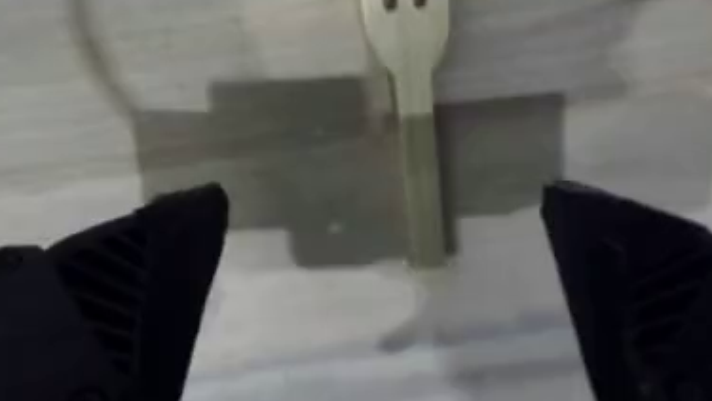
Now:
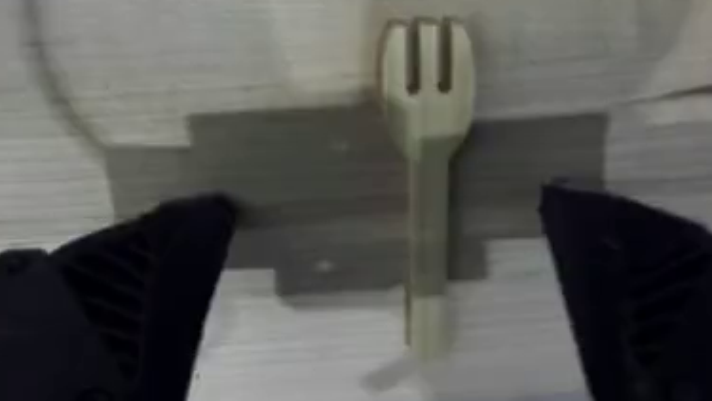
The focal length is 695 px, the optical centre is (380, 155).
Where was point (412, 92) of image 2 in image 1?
[390, 8]
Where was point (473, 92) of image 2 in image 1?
[448, 6]
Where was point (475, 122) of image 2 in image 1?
[453, 37]
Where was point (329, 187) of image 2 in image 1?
[322, 111]
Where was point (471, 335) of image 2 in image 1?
[473, 252]
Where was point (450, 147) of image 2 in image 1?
[432, 57]
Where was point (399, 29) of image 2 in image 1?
out of view
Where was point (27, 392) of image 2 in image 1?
on the gripper
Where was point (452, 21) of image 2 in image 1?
out of view
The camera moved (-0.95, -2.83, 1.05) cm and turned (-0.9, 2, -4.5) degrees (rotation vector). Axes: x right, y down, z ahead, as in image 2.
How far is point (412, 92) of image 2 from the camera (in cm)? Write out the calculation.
Match in image 1: (390, 8)
Lens distortion: small
Corrected for the turn = (390, 8) rotated by (0.9, -2, 4.5) degrees = (378, -3)
Shift in y = -3 - 92 = -95 px
Pixels from centre = -3 - 155 = -158 px
Depth = (focal length * move down - pixels from centre * move ahead) / shift = (695 * (-2.83) - (-158) * 1.05) / (-95) = (-1966.85 - (-165.9)) / (-95) = -1800.95 / (-95) = 19.0 cm
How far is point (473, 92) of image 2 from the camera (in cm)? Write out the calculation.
Match in image 1: (448, 6)
Lens distortion: small
Corrected for the turn = (448, 6) rotated by (0.9, -2, 4.5) degrees = (436, 0)
Shift in y = 0 - 92 = -92 px
Pixels from centre = 0 - 155 = -155 px
Depth = (focal length * move down - pixels from centre * move ahead) / shift = (695 * (-2.83) - (-155) * 1.05) / (-92) = (-1966.85 - (-162.75)) / (-92) = -1804.1 / (-92) = 19.6 cm
